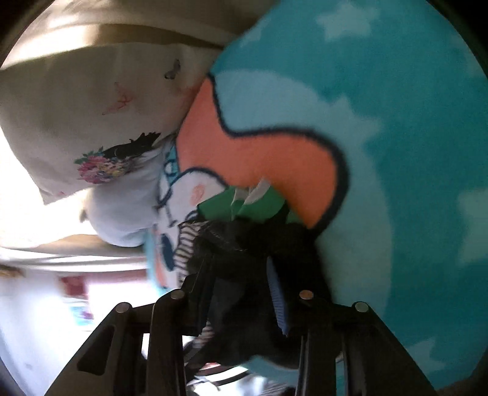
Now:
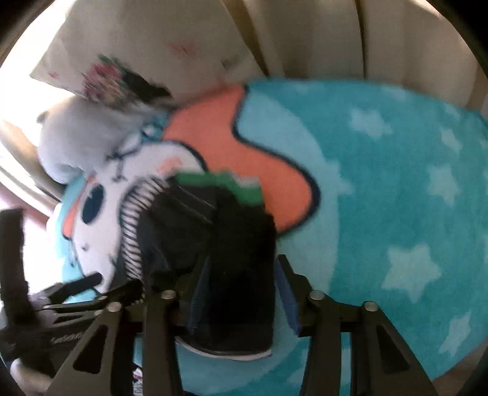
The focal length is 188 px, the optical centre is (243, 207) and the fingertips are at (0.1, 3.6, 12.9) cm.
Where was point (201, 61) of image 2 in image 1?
[149, 93]
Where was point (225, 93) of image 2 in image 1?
[199, 95]
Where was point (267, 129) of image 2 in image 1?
[252, 106]
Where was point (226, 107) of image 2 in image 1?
[207, 109]
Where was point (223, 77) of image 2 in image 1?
[182, 85]
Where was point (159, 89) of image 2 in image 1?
[142, 138]
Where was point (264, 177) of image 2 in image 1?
[276, 165]
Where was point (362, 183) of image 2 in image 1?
[387, 111]
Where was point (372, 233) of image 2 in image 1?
[429, 184]
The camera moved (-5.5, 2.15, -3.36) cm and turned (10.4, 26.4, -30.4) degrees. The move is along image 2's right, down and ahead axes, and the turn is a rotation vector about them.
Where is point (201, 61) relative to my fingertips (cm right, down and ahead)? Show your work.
Same point in image 1: (149, 93)
Lens distortion: too large to triangulate
Depth by eye ≈ 18.9 cm
Right of the camera ≈ -5.6 cm
Down from the camera ≈ -19.4 cm
Offset = (right, down, depth) - fingertips = (-5.6, -19.4, 18.9) - (0.1, 3.6, 12.9) = (-5.7, -23.0, 6.0) cm
Would closing now pinch that exact spot? no
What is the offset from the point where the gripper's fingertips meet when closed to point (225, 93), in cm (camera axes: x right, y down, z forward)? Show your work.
Same point in image 1: (199, 95)
Lens distortion: too large to triangulate
Depth by eye ≈ 25.6 cm
Right of the camera ≈ -2.9 cm
Down from the camera ≈ -18.0 cm
Offset = (right, down, depth) - fingertips = (-2.9, -18.0, 25.6) - (0.1, 3.6, 12.9) = (-3.0, -21.6, 12.7) cm
Would closing now pinch that exact spot? no
